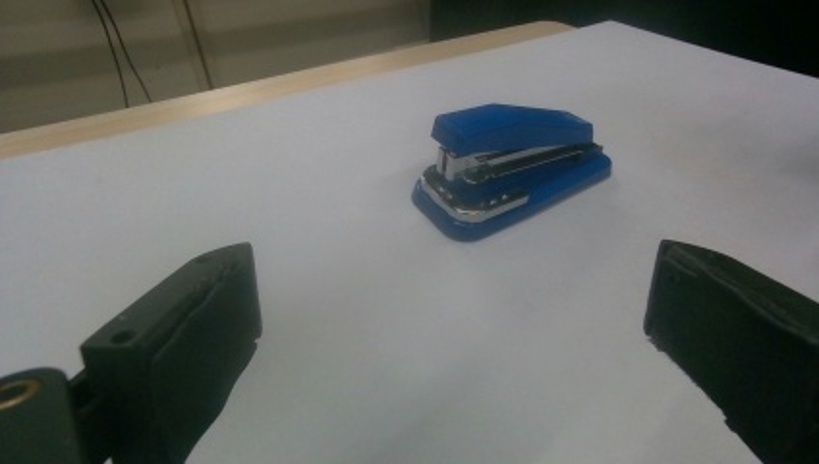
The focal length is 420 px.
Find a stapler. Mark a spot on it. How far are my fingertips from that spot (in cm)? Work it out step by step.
Where the fingertips would meet: pixel (445, 260), depth ≈ 11.4 cm
Stapler: pixel (522, 159), depth ≈ 24.8 cm
Forward = object depth − fingertip depth = 24.8 − 11.4 = 13.4 cm
Right of the fingertips ≈ 5.7 cm
Down from the fingertips ≈ -5.1 cm
Straight-line distance = √(forward² + right² + down²) = √(13.4² + 5.7² + (-5.1)²) = 15.4 cm
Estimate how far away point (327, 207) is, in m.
0.25
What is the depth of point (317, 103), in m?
0.35
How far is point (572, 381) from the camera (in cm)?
17.0
